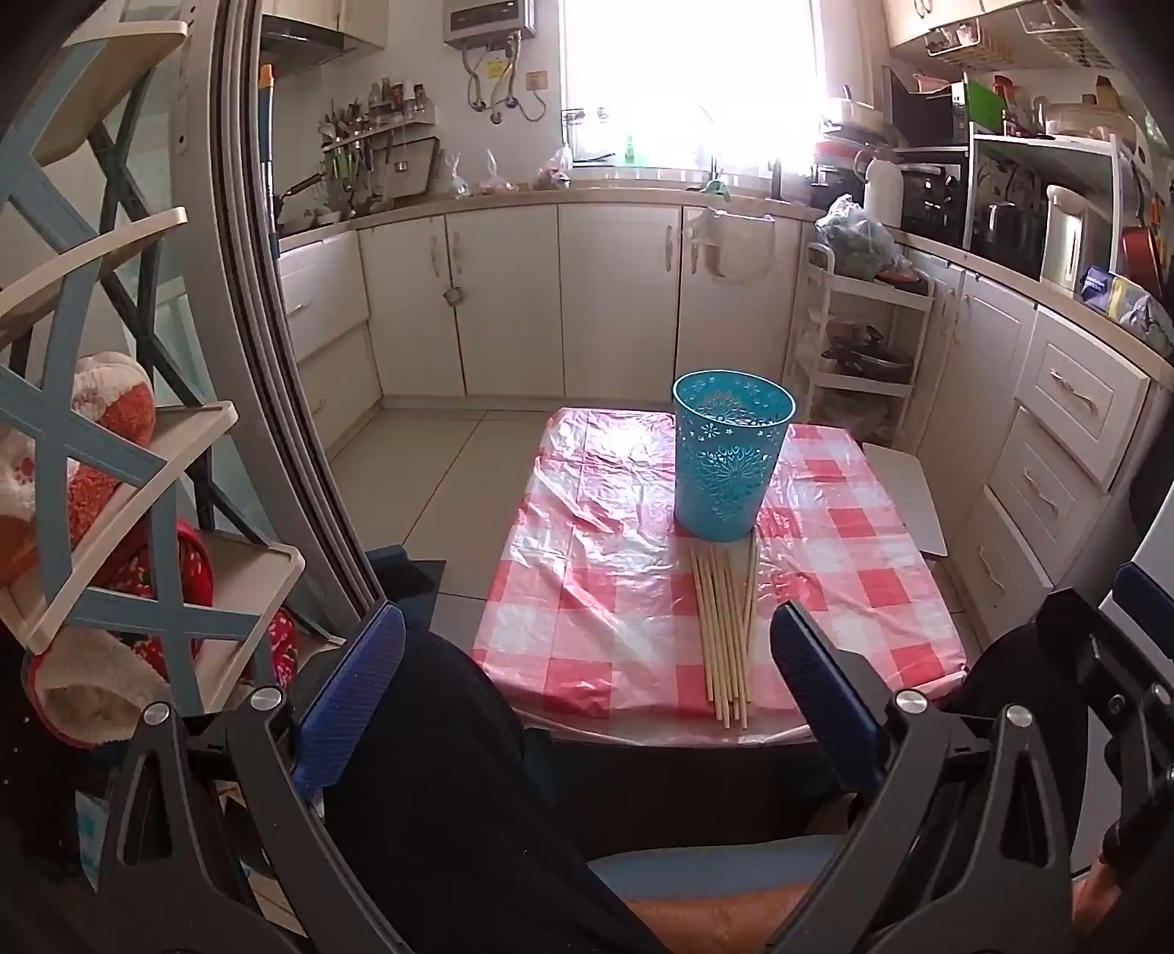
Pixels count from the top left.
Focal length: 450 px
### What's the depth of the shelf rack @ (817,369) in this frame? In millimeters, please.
1107

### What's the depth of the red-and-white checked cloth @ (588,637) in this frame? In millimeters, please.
392

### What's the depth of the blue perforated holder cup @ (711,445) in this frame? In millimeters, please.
419

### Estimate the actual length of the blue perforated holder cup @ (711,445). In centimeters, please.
19.2

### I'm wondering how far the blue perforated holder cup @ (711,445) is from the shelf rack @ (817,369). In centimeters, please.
90.4

